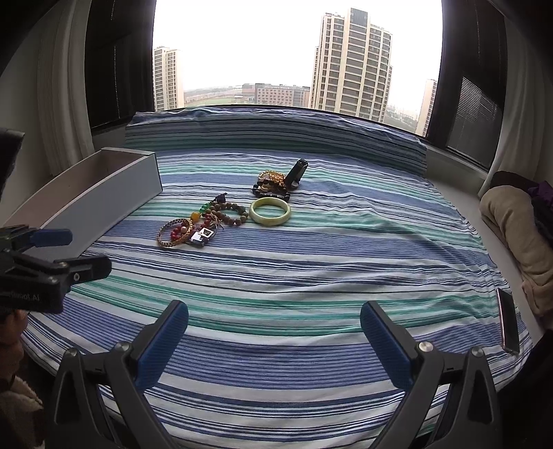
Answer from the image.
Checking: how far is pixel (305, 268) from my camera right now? About 0.301 m.
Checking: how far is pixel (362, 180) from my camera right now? About 0.538 m.
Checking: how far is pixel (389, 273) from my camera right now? About 0.294 m.
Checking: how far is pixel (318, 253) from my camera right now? About 0.322 m.
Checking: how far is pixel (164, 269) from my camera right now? About 0.279 m.
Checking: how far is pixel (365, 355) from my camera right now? About 0.201 m.
